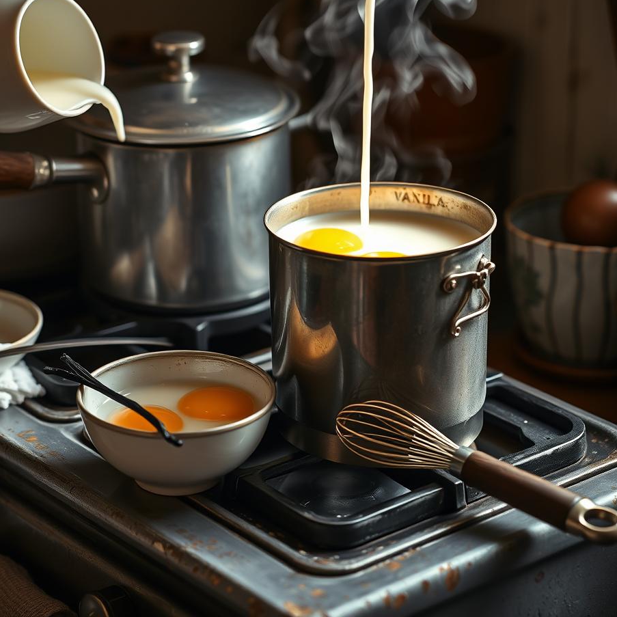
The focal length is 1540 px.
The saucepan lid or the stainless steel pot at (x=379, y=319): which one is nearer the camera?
stainless steel pot
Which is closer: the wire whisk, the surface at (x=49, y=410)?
wire whisk
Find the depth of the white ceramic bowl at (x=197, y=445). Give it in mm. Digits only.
952
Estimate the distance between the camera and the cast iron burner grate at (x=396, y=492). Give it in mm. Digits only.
1009
